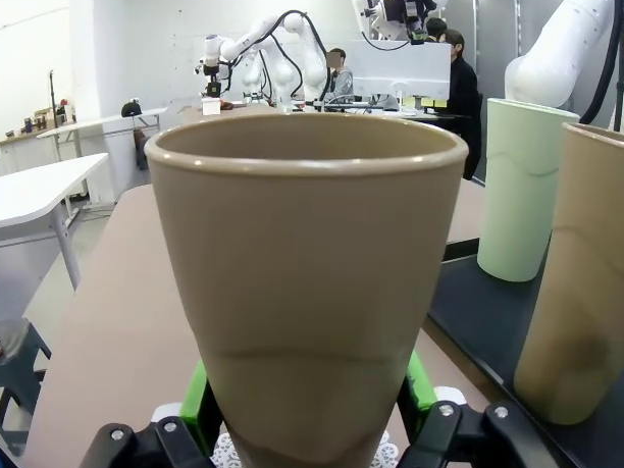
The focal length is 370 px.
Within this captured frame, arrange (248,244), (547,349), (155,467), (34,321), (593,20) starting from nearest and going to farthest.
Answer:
(248,244) < (155,467) < (547,349) < (593,20) < (34,321)

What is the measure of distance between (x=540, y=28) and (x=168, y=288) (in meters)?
3.508

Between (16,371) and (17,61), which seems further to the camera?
(17,61)

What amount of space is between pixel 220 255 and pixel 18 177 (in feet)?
3.942

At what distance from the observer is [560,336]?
0.150m

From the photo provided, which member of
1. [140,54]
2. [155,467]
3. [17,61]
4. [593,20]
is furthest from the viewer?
[140,54]

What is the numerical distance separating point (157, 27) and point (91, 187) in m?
2.535

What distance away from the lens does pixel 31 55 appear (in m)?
3.172

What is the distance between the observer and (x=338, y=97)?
2.282 metres

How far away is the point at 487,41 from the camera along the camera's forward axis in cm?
310.7

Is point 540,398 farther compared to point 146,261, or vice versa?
point 146,261

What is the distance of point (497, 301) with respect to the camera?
10.85 inches

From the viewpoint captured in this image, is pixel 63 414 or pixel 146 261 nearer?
pixel 63 414

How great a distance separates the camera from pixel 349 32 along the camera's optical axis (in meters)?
4.953

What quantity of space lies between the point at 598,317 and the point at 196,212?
170 millimetres

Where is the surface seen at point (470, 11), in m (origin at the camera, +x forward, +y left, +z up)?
(3.207, -1.695, 2.392)

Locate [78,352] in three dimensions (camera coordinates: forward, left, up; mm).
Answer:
(229, 176, -88)

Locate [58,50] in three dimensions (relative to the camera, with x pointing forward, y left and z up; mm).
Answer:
(3306, 3047, 2230)

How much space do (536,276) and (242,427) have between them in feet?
1.043

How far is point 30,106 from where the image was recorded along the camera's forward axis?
3.391 meters

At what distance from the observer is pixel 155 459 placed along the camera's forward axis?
0.081 meters

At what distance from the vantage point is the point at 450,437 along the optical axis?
79 millimetres

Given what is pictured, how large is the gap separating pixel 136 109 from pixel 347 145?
2964 mm
